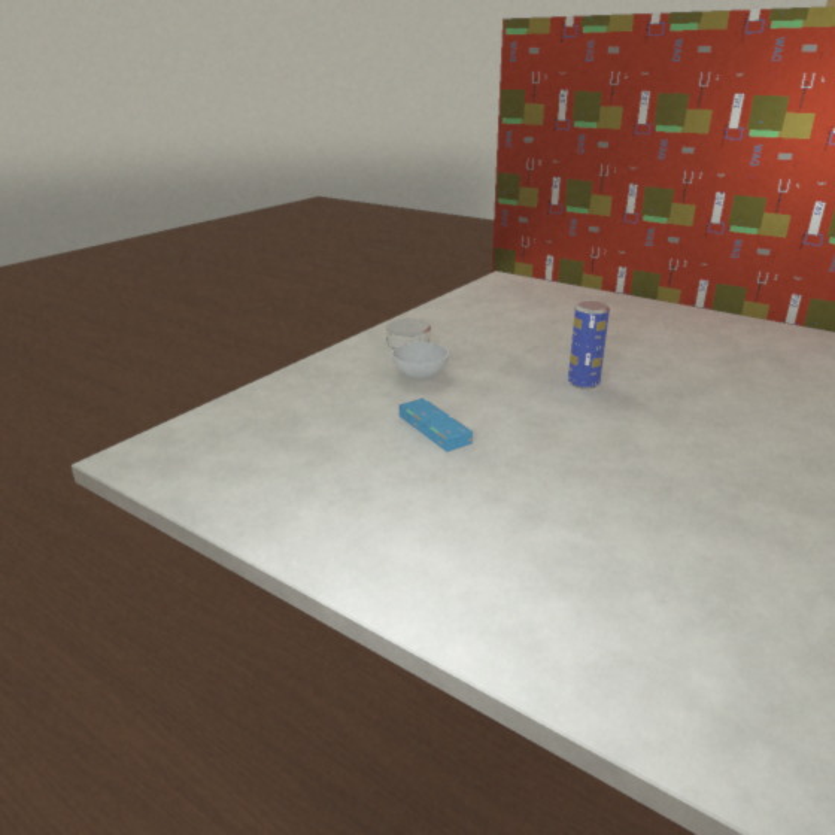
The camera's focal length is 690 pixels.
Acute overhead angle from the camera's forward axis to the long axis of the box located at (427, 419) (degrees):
32
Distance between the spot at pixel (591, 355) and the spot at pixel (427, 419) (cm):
30
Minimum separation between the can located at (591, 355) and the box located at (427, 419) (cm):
25
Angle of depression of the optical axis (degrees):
28
